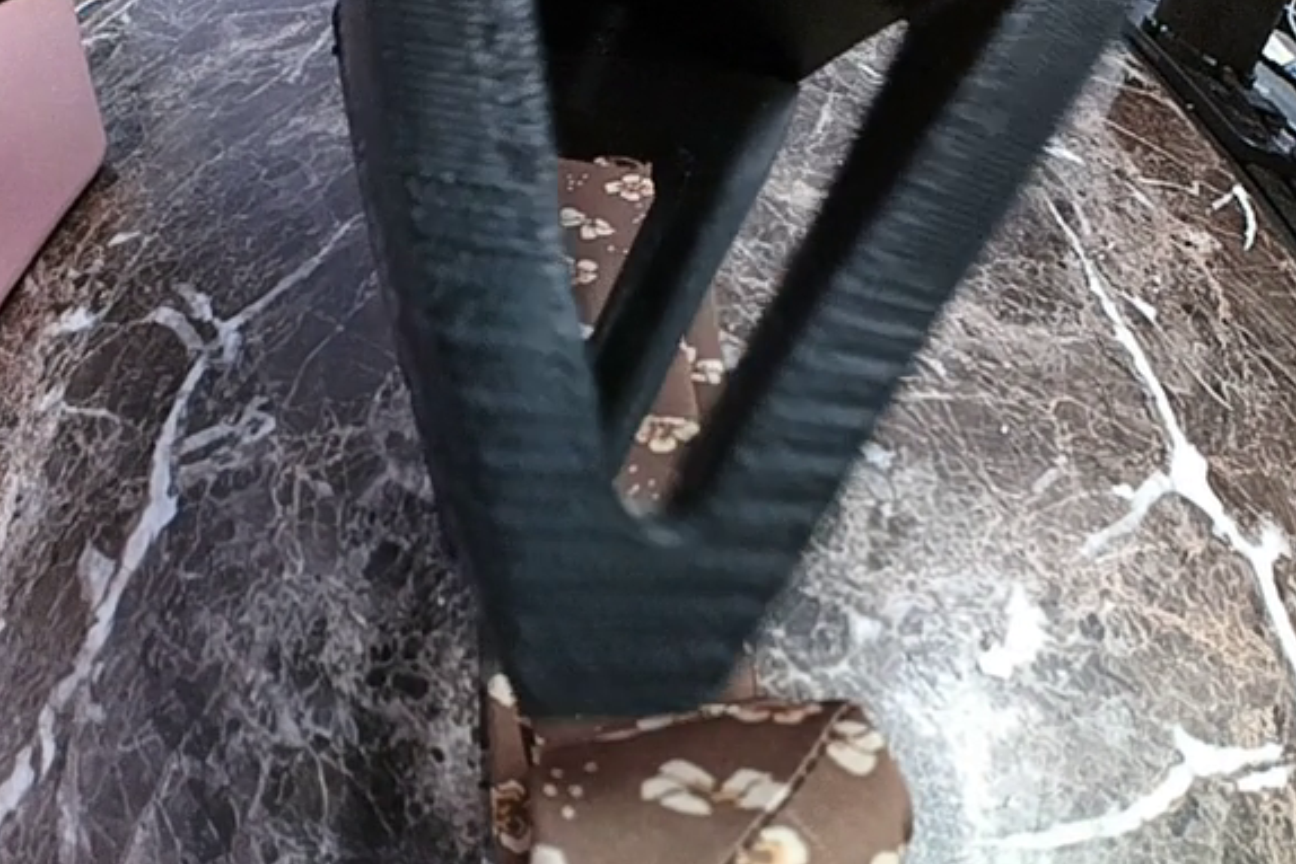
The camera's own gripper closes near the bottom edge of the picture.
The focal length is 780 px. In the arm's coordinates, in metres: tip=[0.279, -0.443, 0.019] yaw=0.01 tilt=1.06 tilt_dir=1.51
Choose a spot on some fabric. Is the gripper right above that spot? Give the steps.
Fabric: at (705, 849)
Where the gripper would land: (701, 862)
Error right in the image ~ -0.003 m
Error up in the image ~ -0.002 m
Image right, in the arm's axes = (cos(yaw), sin(yaw)) = (cos(0.01), sin(0.01)) = (1.000, 0.010)
Image up, in the arm's axes = (-sin(yaw), cos(yaw)) = (-0.010, 1.000)
Move = error right * image right + error up * image up = -0.003 * (1.000, 0.010) + (-0.002) * (-0.010, 1.000) = (-0.003, -0.002) m
Target = tip + move = (0.279, -0.443) + (-0.003, -0.002) = (0.276, -0.445) m
Length of the move = sqrt((-0.003)**2 + (-0.002)**2) = 0.004 m
Lined up (within 0.02 m)? 0.004 < 0.02, so yes
